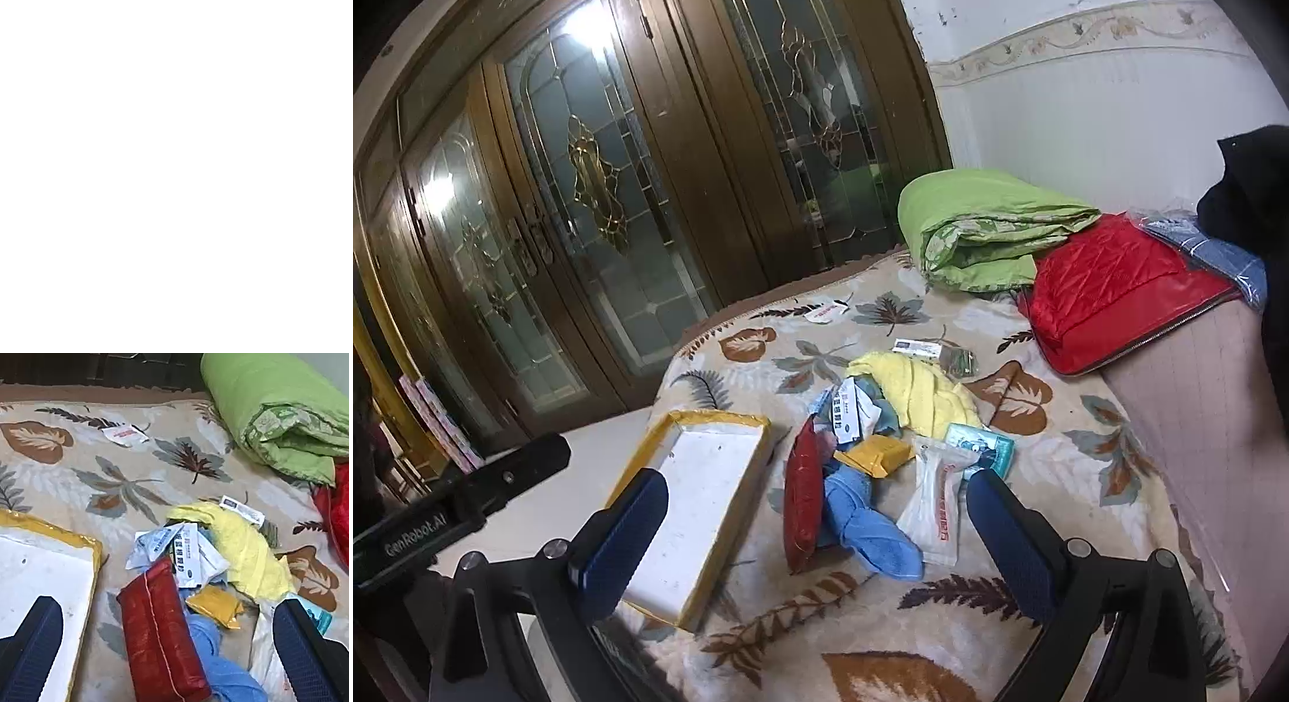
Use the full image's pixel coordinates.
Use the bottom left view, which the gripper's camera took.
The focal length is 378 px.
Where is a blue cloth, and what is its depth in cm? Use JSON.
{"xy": [229, 673], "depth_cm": 36.1}
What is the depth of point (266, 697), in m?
0.36
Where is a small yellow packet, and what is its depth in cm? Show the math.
Position in the image: (215, 605)
Edge pixels: (197, 593), (238, 617)
Span in the image = √((238 − 197)² + (617 − 593)²) = 48 px
Physical span ≈ 5.7 cm
Distance from the camera = focal length × physical span / span in the image = 378 × 5.7 / 48 = 44.9 cm
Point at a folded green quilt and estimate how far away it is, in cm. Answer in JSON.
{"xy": [283, 411], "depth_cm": 63.8}
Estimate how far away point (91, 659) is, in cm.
36.5
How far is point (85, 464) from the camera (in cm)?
61.6
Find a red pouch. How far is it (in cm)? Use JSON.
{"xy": [164, 648], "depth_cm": 34.6}
